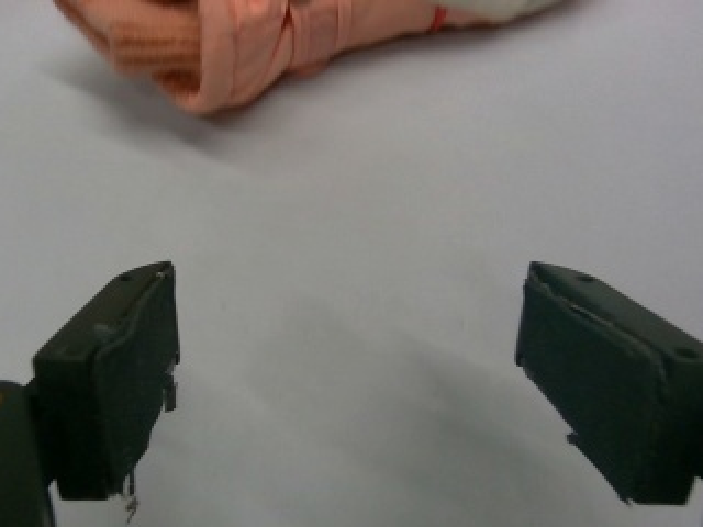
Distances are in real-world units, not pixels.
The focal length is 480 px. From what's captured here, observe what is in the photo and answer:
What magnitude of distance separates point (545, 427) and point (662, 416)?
0.223 feet

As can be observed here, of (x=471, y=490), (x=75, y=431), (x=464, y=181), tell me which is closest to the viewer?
(x=75, y=431)

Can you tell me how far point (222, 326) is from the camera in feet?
0.438

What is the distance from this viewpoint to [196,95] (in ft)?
0.510

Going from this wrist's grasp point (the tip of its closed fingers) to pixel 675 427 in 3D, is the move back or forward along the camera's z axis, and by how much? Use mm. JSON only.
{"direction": "back", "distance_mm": 45}

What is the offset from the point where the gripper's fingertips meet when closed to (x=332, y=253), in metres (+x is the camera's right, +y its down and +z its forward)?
(-0.004, -0.012, 0.035)

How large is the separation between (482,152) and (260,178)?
7.7 centimetres

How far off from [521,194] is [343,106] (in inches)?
2.80

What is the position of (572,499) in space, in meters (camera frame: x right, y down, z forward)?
(0.053, 0.058, 0.121)

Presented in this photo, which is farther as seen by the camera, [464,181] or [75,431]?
[464,181]

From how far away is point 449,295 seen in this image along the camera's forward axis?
14.4cm

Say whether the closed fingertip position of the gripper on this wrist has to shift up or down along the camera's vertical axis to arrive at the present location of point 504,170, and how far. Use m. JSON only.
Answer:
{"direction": "up", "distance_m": 0.040}

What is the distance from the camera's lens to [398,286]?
0.471ft

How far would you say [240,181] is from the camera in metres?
0.158

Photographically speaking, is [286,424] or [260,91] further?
[260,91]

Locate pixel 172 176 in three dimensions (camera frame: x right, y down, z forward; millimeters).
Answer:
(-61, -30, 157)

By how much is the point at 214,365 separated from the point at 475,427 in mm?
72

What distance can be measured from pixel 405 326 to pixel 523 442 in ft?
0.137

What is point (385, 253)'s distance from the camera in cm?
14.8

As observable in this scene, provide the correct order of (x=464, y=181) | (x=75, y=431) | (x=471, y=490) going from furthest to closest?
(x=464, y=181), (x=471, y=490), (x=75, y=431)

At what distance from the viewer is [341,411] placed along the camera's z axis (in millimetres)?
125

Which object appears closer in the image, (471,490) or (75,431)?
(75,431)

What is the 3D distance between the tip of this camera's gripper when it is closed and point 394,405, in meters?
0.035

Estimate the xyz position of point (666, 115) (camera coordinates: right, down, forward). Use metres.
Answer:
(0.117, -0.056, 0.190)

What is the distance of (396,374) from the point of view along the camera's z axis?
131 mm

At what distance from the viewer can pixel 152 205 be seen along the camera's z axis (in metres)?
0.151

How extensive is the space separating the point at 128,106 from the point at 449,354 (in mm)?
144
